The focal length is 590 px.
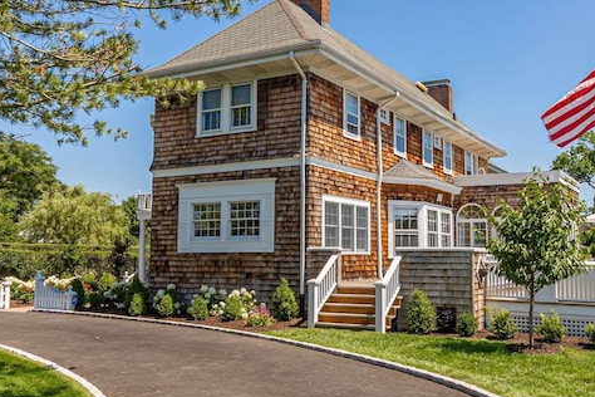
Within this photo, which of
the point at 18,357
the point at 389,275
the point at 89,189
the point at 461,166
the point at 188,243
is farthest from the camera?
the point at 89,189

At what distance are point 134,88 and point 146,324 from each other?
8.73 meters

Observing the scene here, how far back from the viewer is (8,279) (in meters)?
21.0

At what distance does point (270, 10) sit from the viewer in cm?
1811

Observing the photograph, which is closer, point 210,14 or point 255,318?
point 210,14

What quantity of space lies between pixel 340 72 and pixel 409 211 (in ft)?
15.7

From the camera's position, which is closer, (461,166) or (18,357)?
(18,357)

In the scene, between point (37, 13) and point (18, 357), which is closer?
point (37, 13)

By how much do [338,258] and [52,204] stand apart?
90.1ft

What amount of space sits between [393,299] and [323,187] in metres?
3.42

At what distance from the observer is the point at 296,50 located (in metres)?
14.2

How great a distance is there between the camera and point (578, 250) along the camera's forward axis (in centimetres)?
1070

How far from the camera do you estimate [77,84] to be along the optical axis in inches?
253

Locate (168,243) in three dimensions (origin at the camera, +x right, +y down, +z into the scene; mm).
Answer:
(-3574, 1239, 16651)

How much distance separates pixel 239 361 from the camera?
31.8ft

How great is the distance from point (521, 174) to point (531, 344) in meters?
11.1

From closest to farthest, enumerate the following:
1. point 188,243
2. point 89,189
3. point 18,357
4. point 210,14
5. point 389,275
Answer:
point 210,14 < point 18,357 < point 389,275 < point 188,243 < point 89,189

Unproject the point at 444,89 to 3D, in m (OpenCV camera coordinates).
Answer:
(7.27, -5.35, 28.39)

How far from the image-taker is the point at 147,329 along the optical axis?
13.4 m

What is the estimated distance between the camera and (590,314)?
12.2 meters

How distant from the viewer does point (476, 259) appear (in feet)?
42.6

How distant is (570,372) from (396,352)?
288 centimetres

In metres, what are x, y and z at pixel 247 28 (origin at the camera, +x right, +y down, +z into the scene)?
(-1.47, -5.09, 17.57)
